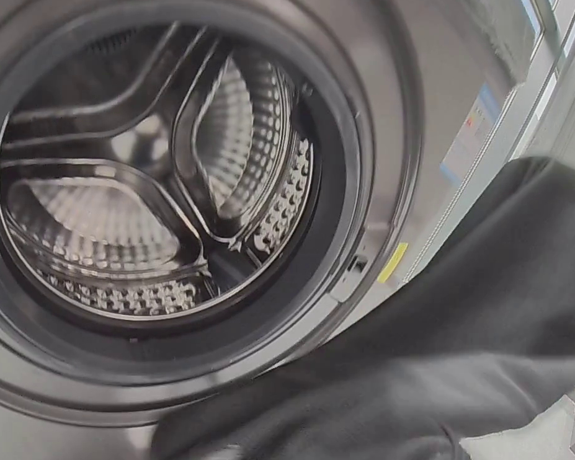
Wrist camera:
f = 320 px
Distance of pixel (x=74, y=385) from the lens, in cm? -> 23.9 centimetres
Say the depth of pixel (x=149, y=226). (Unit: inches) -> 20.7 inches
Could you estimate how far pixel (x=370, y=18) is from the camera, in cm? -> 22.2 centimetres
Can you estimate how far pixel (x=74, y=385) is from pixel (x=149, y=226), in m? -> 0.324 metres
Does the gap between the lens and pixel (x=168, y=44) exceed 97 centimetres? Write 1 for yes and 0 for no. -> 0
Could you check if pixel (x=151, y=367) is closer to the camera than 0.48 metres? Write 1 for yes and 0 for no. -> 1
